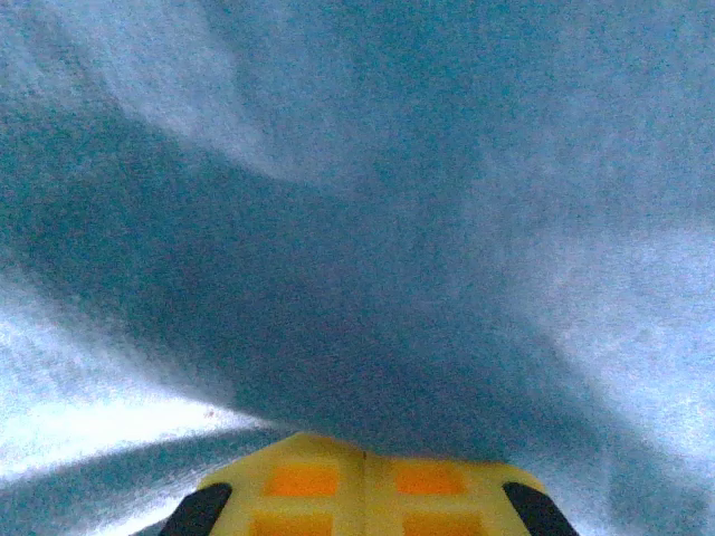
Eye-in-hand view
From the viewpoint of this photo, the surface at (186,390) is 7.6 cm away.
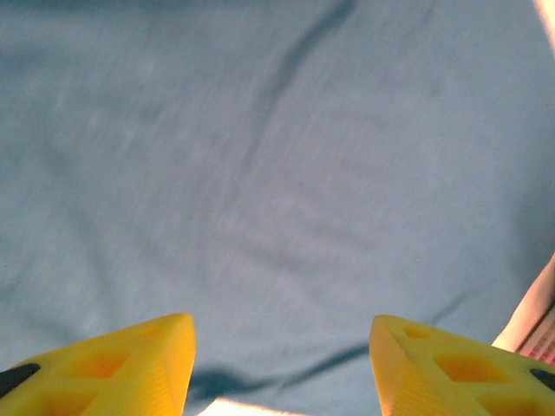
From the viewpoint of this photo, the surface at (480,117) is 31.8 cm away.
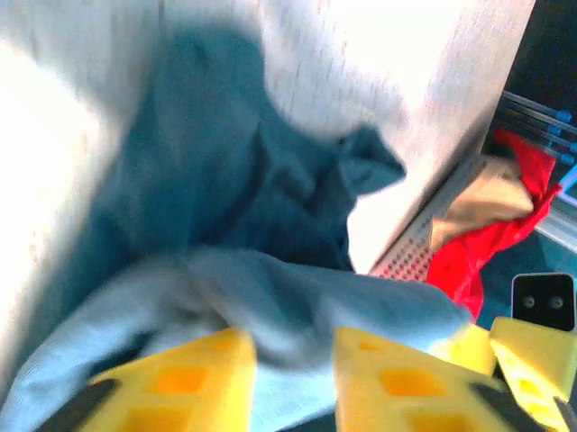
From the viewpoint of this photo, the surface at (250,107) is 14.6 cm away.
